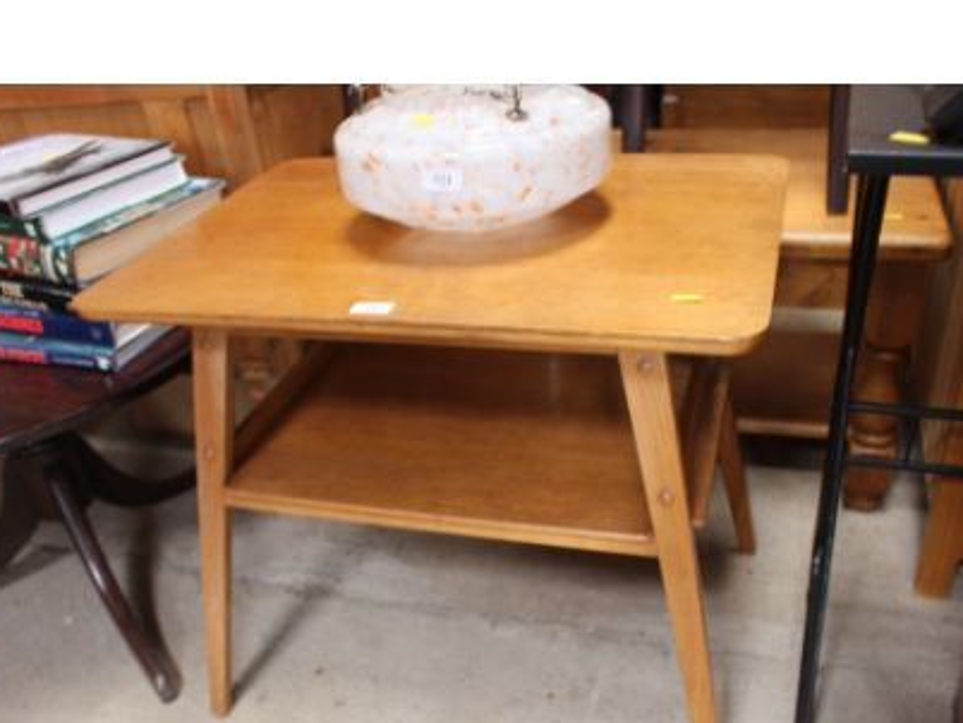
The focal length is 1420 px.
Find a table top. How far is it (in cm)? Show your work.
Pixel: (480, 286)
Opposite edges: (77, 300), (777, 252)
Span in the image = √((777 − 77)² + (300 − 252)²) = 702 px
Physical span ≈ 67.0 cm
Depth = focal length × physical span ÷ span in the image = 1420 × 67.0 ÷ 702 = 135.5 cm
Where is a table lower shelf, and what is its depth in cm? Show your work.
Pixel: (456, 446)
Opposite edges: (259, 441), (638, 465)
Span in the image = √((638 − 259)² + (465 − 441)²) = 380 px
Physical span ≈ 41.4 cm
Depth = focal length × physical span ÷ span in the image = 1420 × 41.4 ÷ 380 = 154.7 cm
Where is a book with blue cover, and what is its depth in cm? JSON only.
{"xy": [46, 348], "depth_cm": 165.5}
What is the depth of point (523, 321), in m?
1.246
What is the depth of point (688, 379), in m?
1.599
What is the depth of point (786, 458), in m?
2.076
